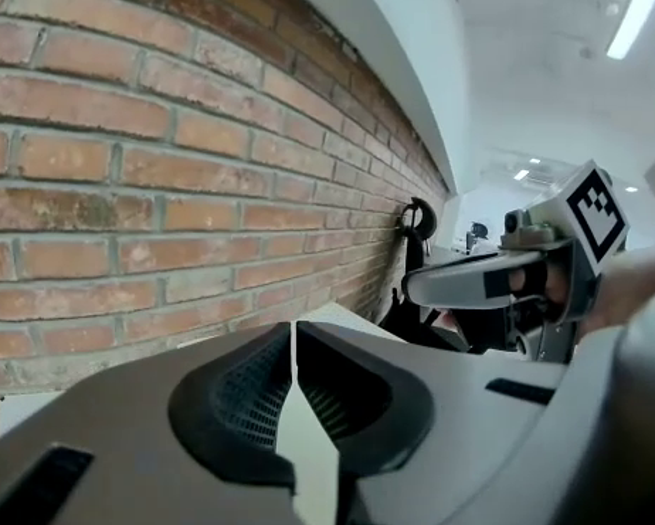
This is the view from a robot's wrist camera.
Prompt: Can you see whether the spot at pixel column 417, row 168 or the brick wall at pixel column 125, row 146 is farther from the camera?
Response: spot at pixel column 417, row 168

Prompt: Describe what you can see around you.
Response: Your gripper's pale jaws with black textured inserts are in the foreground, over a light surface beside a wall of reddish bricks. To the right, a hand holds another gripper-like device with a black-and-white marker on it. Behind it is a bright white room with ceiling lights, and a black object with a rounded top stands by the wall.

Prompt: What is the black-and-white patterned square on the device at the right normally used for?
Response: It is normally used as a visual marker that cameras can detect to track position and orientation.

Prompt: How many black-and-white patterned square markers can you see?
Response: There is one patterned square marker in view.

